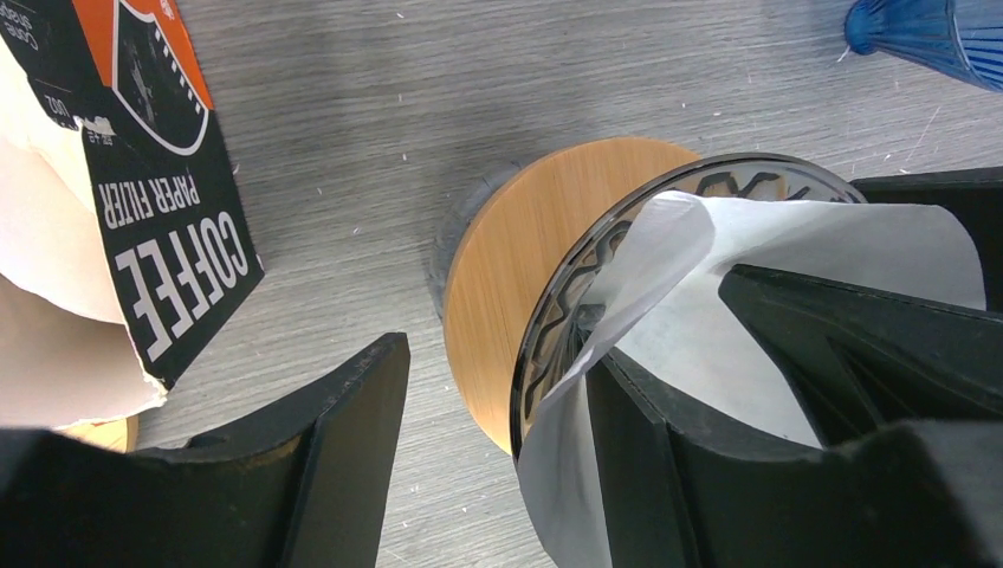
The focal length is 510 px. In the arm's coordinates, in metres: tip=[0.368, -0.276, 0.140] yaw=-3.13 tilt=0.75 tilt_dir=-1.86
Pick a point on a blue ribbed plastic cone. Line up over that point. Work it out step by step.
Blue ribbed plastic cone: at (942, 34)
Going straight down, the gripper lands at: (492, 348)
Offset right in the image ≈ 0.215 m
Offset up in the image ≈ 0.116 m
Image right, in the arm's axes = (cos(yaw), sin(yaw)) = (cos(-3.13), sin(-3.13)) = (-1.000, -0.012)
Image up, in the arm's axes = (-sin(yaw), cos(yaw)) = (0.012, -1.000)
Move = offset right · image right + offset up · image up = 0.215 · (-1.000, -0.012) + 0.116 · (0.012, -1.000) = (-0.214, -0.119) m
New position = tip + move = (0.368, -0.276) + (-0.214, -0.119) = (0.154, -0.395) m
Length of the move = √((-0.214)² + (-0.119)²) = 0.245 m
Lined up before the move (within 0.02 m)? 0.245 ≥ 0.02, so no
